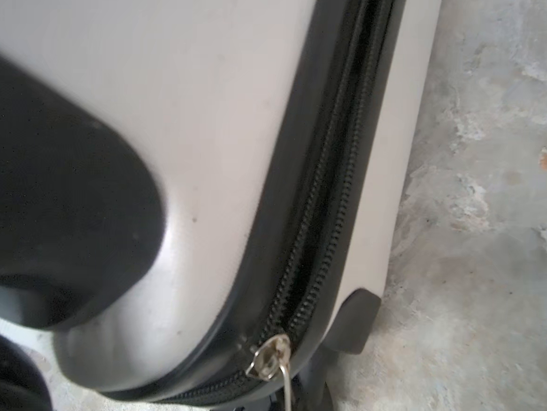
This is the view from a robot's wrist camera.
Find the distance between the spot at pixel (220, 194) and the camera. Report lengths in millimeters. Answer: Roughly 73 millimeters.
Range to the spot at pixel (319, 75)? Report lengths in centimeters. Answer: Roughly 9.0 centimeters.
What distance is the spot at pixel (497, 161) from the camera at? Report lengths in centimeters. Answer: Roughly 17.2 centimeters.
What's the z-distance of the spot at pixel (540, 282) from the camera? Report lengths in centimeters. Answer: Roughly 14.2 centimeters.
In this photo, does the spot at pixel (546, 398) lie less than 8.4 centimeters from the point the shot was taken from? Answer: No.
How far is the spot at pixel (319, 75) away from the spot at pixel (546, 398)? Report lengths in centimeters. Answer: Roughly 15.6 centimeters.
